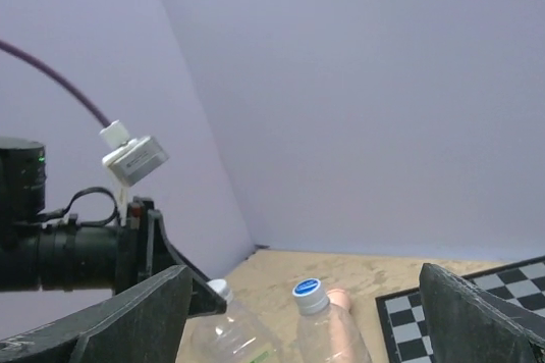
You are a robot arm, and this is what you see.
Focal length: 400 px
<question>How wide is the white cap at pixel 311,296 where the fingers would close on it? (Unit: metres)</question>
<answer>0.029 metres or so.</answer>
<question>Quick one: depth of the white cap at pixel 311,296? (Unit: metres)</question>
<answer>The camera is 0.376 metres from the white cap at pixel 311,296.</answer>
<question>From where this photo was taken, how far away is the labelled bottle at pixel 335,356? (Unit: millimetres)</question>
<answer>Roughly 386 millimetres from the viewpoint.</answer>
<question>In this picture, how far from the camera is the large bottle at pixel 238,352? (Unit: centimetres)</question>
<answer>About 39.4 centimetres from the camera.</answer>
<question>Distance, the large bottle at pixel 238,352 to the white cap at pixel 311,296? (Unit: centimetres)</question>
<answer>About 9.4 centimetres apart.</answer>
